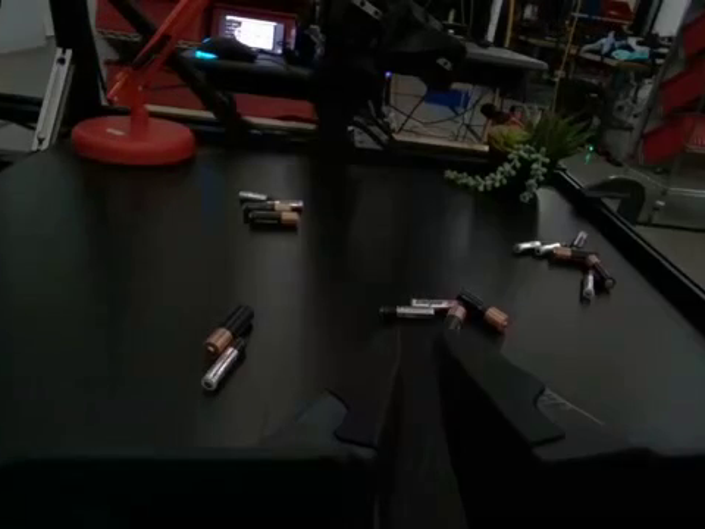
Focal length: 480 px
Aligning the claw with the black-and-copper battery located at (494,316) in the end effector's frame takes 89 mm to the right and 118 mm down.
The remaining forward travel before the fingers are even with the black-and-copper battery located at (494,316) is 252 mm.
